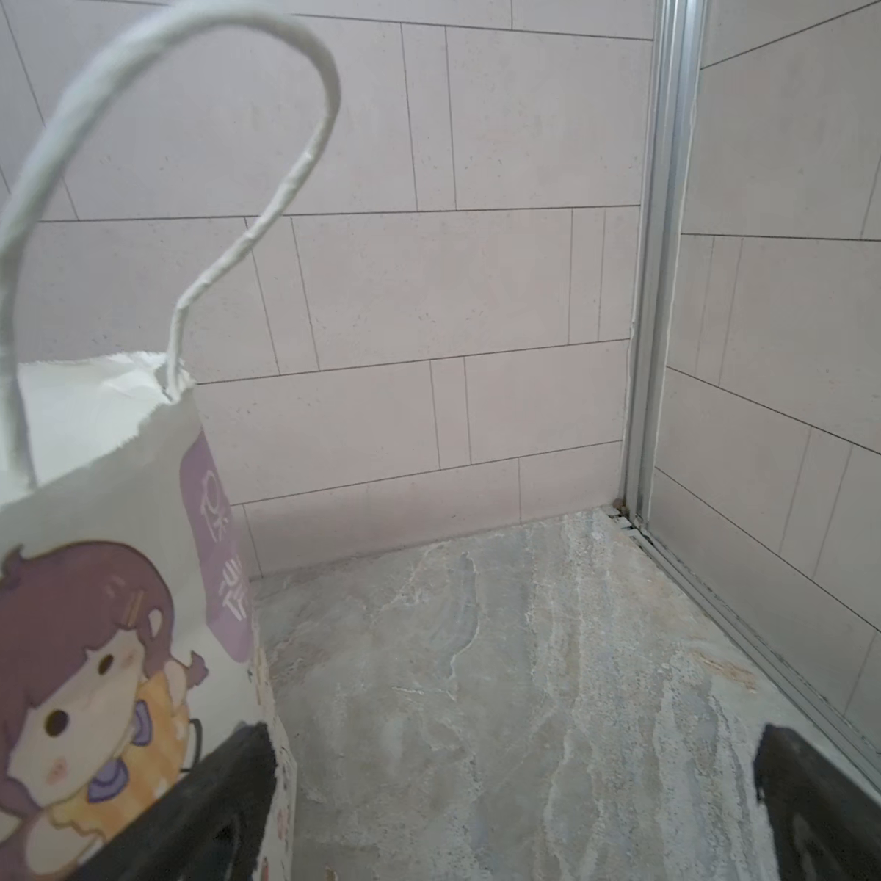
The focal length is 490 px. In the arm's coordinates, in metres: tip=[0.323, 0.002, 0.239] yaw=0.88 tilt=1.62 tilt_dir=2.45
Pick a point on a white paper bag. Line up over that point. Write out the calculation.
White paper bag: at (48, 658)
Going straight down, the gripper lands: below the image
Error right in the image ≈ -0.109 m
Error up in the image ≈ 0.027 m
Image right, in the arm's axes = (cos(yaw), sin(yaw)) = (cos(0.88), sin(0.88)) = (0.637, 0.771)
Image up, in the arm's axes = (-sin(yaw), cos(yaw)) = (-0.771, 0.637)
Move = error right * image right + error up * image up = -0.109 * (0.637, 0.771) + 0.027 * (-0.771, 0.637) = (-0.090, -0.067) m
Goal = tip + move = (0.323, 0.002) + (-0.090, -0.067) = (0.233, -0.065) m
Length of the move = sqrt((-0.090)^2 + (-0.067)^2) = 0.112 m
Lined up already (within 0.02 m)? 0.112 >= 0.02, so no
